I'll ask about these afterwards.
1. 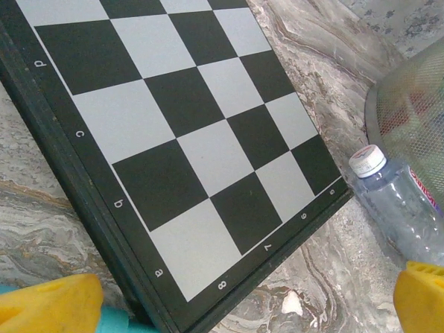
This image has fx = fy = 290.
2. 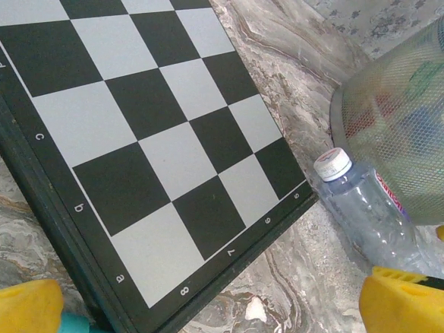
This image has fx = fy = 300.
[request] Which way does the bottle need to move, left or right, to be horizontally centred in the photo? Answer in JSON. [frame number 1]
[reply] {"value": "left"}
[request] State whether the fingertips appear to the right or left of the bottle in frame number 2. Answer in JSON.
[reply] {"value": "left"}
